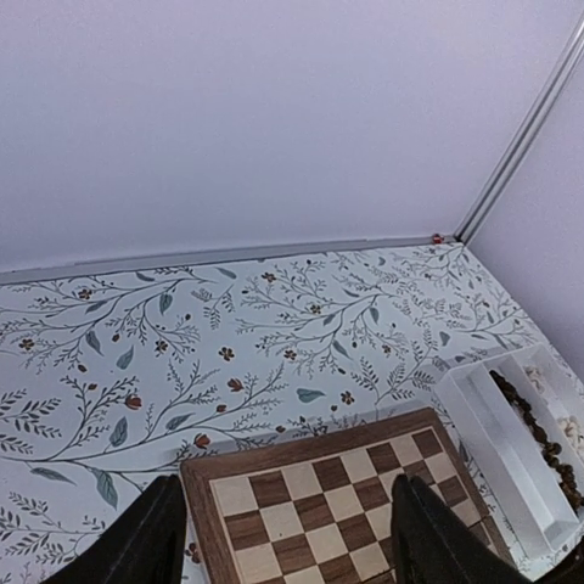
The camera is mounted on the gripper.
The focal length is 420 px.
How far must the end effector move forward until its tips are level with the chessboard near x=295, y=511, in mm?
138
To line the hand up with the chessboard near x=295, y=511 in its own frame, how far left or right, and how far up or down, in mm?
6 right, 216 down
